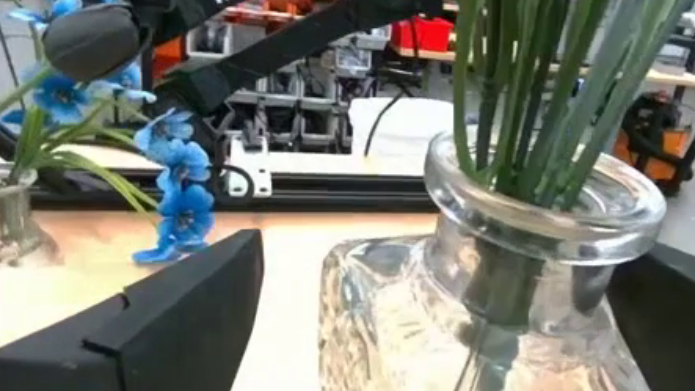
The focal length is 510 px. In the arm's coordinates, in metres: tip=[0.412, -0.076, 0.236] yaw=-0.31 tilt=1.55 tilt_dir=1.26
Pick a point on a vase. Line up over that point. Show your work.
Vase: at (505, 302)
Where the gripper would land: (429, 248)
Offset right in the picture ≈ 0.012 m
Offset up in the picture ≈ -0.016 m
Picture right, in the arm's axes = (cos(yaw), sin(yaw)) = (cos(-0.31), sin(-0.31)) = (0.952, -0.305)
Picture up, in the arm's axes = (-sin(yaw), cos(yaw)) = (0.305, 0.952)
Move = offset right × picture right + offset up × picture up = 0.012 × (0.952, -0.305) + (-0.016) × (0.305, 0.952) = (0.007, -0.019) m
Target = tip + move = (0.412, -0.076) + (0.007, -0.019) = (0.419, -0.095) m
Distance to move = √(0.007² + (-0.019)²) = 0.02025 m
Lined up to begin with (within 0.02 m)? 0.02025 ≥ 0.02, so no
